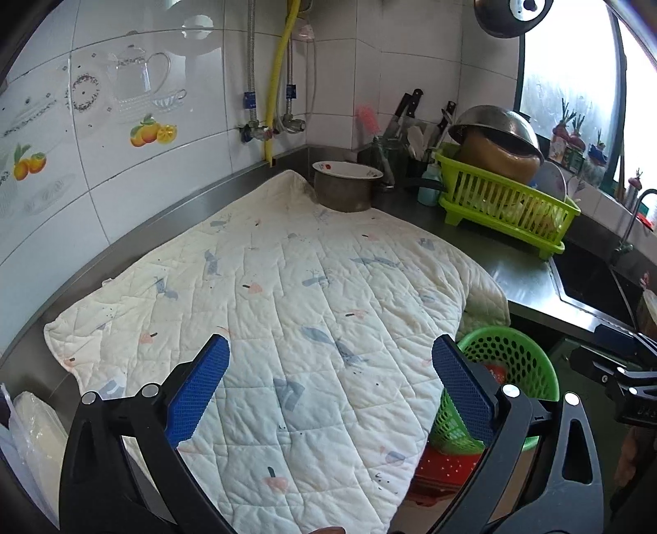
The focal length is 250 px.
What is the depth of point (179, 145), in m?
0.383
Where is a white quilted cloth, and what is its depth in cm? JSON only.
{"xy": [329, 307], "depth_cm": 38.7}
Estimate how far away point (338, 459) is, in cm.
21.2
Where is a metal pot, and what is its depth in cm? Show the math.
Pixel: (343, 186)
Edges: (314, 182), (371, 191)
Span in the image = √((371 − 314)² + (191 − 182)²) = 58 px
Physical span ≈ 14.5 cm
Distance = focal length × physical span ÷ span in the image = 250 × 14.5 ÷ 58 = 62.5 cm
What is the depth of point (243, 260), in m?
0.468
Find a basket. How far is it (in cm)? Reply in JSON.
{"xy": [530, 369], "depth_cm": 38.5}
